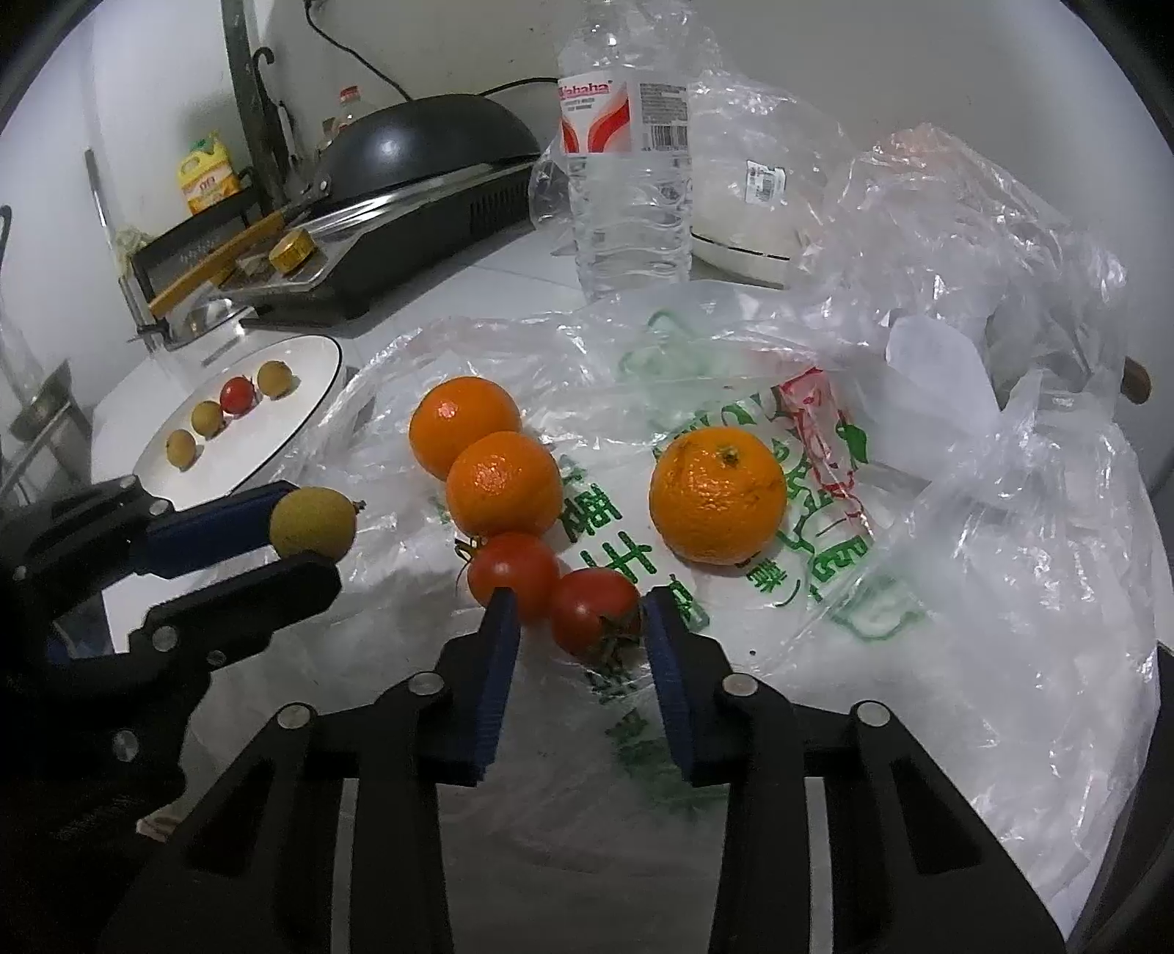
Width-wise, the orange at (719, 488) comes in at 43 mm.
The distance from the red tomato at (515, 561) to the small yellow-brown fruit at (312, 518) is 59 mm.
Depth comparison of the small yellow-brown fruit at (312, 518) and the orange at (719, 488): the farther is the orange.
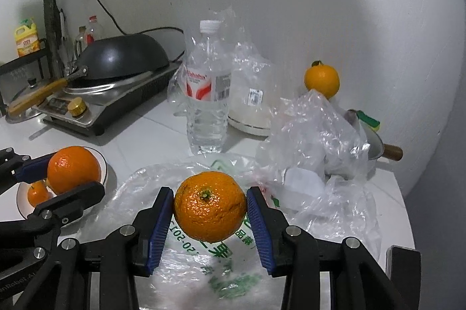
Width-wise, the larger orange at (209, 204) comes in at 40 mm.
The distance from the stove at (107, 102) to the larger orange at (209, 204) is 360 mm.
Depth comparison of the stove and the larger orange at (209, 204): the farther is the stove.
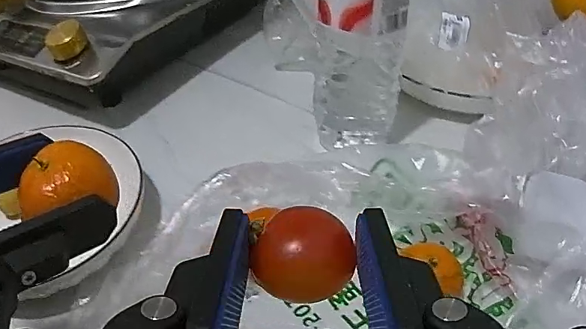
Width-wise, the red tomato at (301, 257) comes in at 26 mm.
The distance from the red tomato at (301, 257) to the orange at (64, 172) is 86 mm.
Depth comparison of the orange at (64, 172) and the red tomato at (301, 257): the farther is the orange.
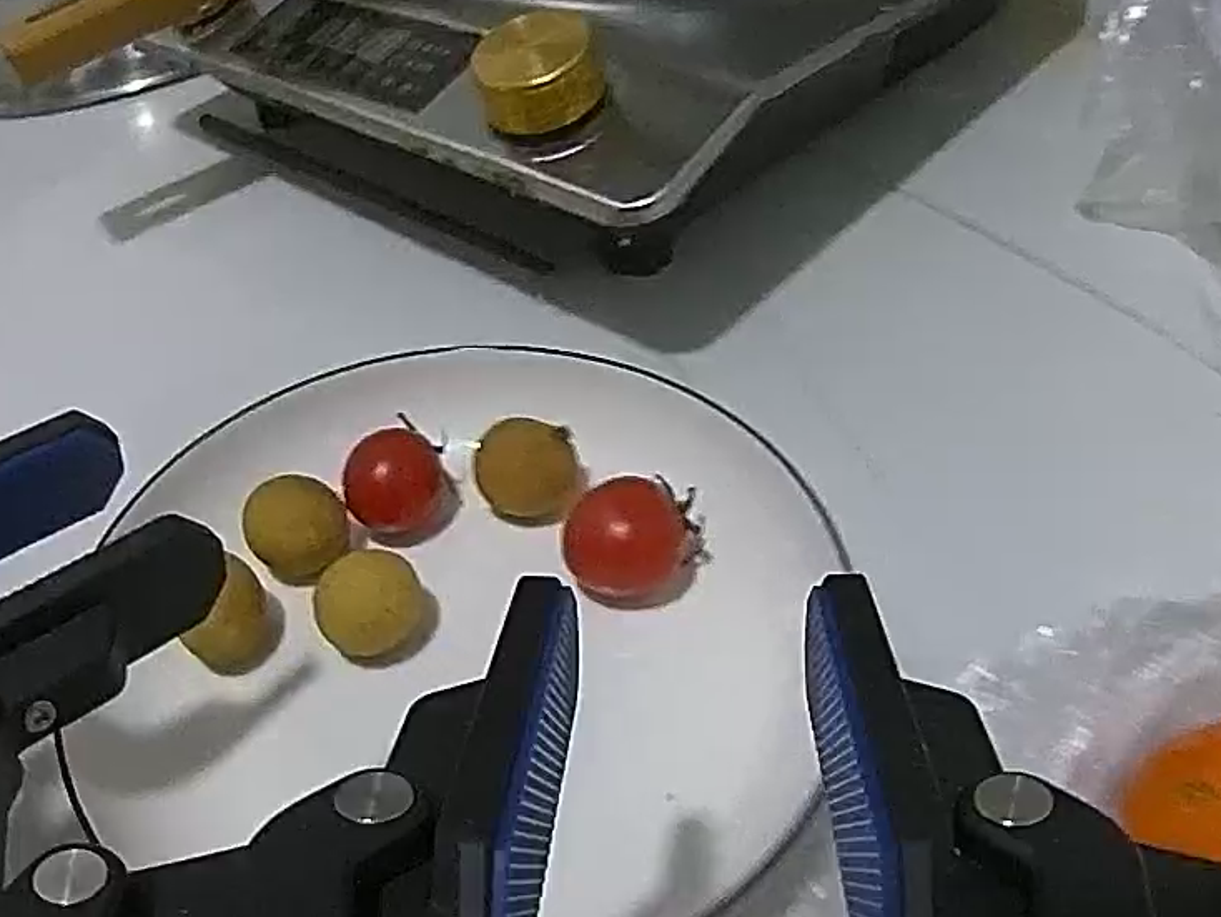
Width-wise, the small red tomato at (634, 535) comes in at 31 mm.
